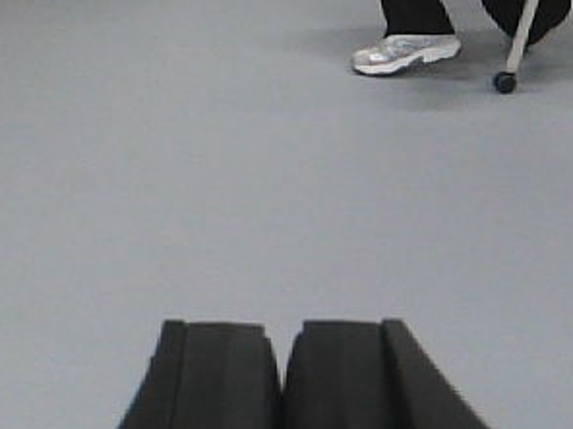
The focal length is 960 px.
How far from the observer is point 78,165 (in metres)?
2.07

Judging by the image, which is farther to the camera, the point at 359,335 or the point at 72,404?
the point at 72,404

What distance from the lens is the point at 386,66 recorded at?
8.286 ft

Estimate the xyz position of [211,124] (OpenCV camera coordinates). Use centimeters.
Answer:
(-17.7, -21.3, 225.8)

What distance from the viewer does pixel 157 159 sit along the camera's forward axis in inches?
82.64

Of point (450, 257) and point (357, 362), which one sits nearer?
point (357, 362)

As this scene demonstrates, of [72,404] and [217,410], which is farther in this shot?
[72,404]

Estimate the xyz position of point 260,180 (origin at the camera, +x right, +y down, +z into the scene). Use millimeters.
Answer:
(-56, -72, 2035)

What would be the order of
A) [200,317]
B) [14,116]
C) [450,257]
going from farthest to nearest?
[14,116] → [450,257] → [200,317]

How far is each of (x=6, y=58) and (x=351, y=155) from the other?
104.3 cm

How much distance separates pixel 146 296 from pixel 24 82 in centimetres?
101.5

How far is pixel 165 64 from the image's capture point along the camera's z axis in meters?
2.58

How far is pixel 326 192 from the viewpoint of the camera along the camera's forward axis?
1994mm

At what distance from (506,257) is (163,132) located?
0.86m

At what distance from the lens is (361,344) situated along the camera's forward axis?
144 millimetres

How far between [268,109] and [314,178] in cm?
35.8

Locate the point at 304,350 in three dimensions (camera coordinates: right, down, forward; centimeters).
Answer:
(0.2, 1.9, 13.3)

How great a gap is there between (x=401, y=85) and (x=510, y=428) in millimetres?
1256

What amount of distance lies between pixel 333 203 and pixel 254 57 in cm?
81.8

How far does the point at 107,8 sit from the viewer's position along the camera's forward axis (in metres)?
2.95

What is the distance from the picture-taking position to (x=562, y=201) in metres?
1.99

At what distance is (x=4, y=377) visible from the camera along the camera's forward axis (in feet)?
4.86

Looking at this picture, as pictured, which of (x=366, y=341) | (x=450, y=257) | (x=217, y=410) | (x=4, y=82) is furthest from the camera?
(x=4, y=82)
